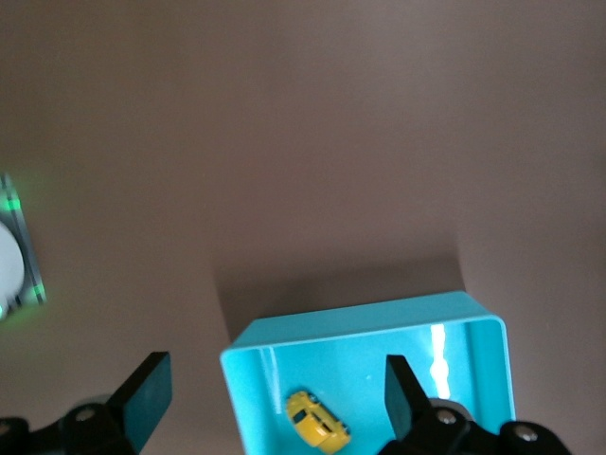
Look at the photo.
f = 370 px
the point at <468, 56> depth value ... 0.428 m
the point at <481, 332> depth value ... 0.453 m
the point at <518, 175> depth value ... 0.448 m
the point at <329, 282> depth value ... 0.503 m
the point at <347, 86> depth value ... 0.451 m
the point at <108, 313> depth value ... 0.554 m
